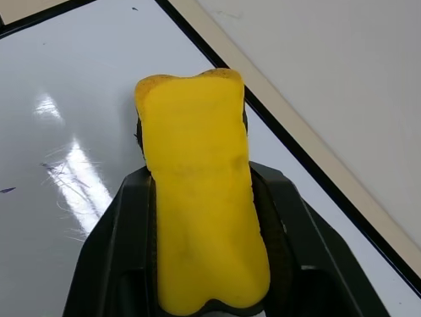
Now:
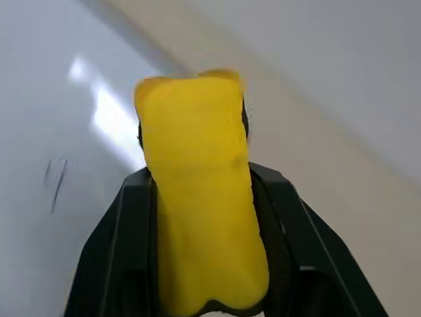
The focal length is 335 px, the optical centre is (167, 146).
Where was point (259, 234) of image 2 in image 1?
on the gripper
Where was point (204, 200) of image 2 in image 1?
moved
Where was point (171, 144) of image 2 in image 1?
moved
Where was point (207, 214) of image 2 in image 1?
moved
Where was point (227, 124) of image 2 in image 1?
moved
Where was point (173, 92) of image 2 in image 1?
moved
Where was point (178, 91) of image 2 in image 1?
moved
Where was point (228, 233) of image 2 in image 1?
moved
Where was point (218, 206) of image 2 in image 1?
moved
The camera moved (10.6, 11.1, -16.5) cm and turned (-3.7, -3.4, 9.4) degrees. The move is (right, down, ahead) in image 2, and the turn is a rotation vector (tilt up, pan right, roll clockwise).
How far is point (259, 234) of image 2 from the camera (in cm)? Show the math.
Same point in image 1: it moves with the camera, so can't triangulate
Depth ≈ 7.7 cm
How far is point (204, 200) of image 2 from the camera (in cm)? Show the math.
Same point in image 1: it moved, so can't triangulate
Depth ≈ 7.6 cm
